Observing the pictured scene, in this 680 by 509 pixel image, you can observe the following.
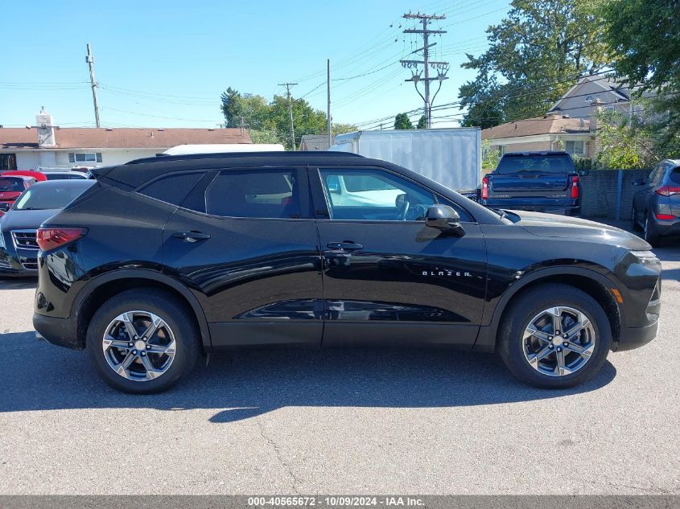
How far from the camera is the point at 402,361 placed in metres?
5.11

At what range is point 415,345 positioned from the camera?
4.44 meters

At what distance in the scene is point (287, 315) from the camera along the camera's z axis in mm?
4367

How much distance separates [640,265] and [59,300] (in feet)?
14.4

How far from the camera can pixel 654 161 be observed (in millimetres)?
18875

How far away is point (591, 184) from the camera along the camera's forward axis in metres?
18.2

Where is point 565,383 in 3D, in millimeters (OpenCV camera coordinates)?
(1685, 963, 4383)

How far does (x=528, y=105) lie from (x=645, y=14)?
4224 cm

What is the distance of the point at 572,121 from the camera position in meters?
45.3

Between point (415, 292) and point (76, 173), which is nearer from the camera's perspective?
point (415, 292)

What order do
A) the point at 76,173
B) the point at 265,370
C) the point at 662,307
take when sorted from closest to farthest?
the point at 265,370, the point at 662,307, the point at 76,173

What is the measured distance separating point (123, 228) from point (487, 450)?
2.99 meters

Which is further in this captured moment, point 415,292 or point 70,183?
point 70,183

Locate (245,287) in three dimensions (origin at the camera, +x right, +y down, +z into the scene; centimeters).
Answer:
(-69, 24, 432)

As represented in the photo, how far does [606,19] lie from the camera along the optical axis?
49.1ft

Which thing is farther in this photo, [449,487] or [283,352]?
[283,352]

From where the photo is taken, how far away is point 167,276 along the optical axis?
14.2 ft

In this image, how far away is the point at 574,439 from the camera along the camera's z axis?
366 cm

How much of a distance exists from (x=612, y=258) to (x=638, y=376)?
1.06 meters

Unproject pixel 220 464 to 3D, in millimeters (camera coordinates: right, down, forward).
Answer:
(-696, 1227, 3426)

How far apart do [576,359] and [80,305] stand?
3.74 m

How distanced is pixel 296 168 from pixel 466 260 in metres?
1.47

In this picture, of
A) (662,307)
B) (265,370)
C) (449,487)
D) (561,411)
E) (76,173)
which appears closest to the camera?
(449,487)
